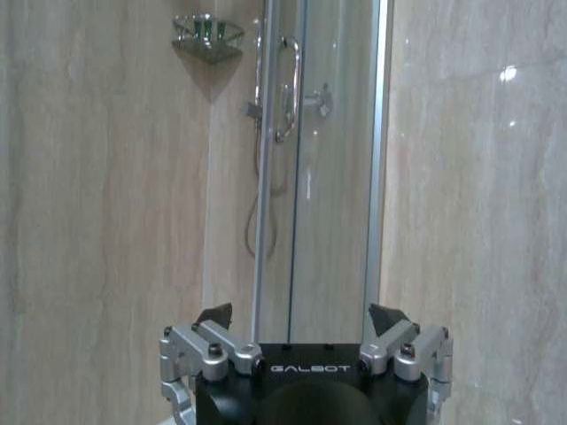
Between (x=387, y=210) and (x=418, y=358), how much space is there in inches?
30.04

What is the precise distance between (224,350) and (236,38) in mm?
1301

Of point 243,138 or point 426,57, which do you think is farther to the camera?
point 243,138

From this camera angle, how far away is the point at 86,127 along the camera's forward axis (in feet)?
3.334

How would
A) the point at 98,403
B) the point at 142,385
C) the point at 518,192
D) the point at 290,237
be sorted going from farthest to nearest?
the point at 142,385 → the point at 98,403 → the point at 518,192 → the point at 290,237

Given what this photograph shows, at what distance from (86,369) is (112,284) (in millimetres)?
240

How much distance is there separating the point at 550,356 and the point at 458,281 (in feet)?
0.658

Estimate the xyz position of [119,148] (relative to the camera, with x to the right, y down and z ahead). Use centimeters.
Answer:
(-64.1, -19.7, 110.0)

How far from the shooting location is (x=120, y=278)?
3.694 feet

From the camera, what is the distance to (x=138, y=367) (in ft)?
3.913

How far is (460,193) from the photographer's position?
28.95 inches

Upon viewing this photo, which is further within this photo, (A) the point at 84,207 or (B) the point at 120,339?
(B) the point at 120,339

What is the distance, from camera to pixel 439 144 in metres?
0.769

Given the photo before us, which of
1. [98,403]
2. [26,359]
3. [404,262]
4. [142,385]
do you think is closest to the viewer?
[404,262]

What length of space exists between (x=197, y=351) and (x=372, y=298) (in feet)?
2.675

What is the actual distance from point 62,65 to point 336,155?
93.8 centimetres

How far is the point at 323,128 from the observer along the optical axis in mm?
975

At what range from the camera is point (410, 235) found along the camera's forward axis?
81.1 centimetres

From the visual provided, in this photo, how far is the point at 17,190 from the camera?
883 mm

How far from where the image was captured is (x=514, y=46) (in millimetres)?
680

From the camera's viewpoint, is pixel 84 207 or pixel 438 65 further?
pixel 84 207

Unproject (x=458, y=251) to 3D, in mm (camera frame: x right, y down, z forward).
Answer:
(440, 66, 734)

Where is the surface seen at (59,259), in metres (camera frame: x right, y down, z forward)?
(-0.770, 0.110, 0.973)
